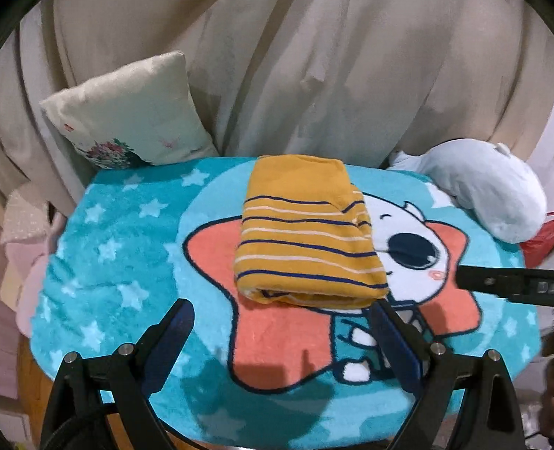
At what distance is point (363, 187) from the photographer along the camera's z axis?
1.441 feet

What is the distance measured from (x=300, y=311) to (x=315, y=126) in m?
0.375

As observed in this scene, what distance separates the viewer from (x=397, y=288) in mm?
312

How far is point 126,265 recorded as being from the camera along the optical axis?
0.311m

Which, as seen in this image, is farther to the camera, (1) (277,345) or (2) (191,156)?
(2) (191,156)

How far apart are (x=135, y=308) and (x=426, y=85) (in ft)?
2.158

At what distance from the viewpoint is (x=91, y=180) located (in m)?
0.430

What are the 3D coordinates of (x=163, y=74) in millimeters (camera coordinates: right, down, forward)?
(-157, -210, 235)

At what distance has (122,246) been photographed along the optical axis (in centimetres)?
33.0

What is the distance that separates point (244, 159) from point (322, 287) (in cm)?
33.7

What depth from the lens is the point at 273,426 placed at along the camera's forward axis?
0.636 ft

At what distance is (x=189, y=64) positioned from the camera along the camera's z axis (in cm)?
32.5

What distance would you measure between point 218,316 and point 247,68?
420 mm

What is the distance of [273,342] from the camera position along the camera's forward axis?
26.3 cm

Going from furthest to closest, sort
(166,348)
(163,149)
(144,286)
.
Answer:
1. (163,149)
2. (144,286)
3. (166,348)

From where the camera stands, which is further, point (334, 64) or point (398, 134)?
point (398, 134)

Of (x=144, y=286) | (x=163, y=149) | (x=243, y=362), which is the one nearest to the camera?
(x=243, y=362)

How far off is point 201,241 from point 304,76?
352 millimetres

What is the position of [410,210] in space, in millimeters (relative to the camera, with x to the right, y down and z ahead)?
(273, -32, 408)

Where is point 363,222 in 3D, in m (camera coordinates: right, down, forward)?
(0.129, -0.004, 0.320)

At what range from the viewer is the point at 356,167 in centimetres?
48.0

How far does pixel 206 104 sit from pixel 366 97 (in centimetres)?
32.5

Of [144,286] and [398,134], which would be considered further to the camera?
[398,134]
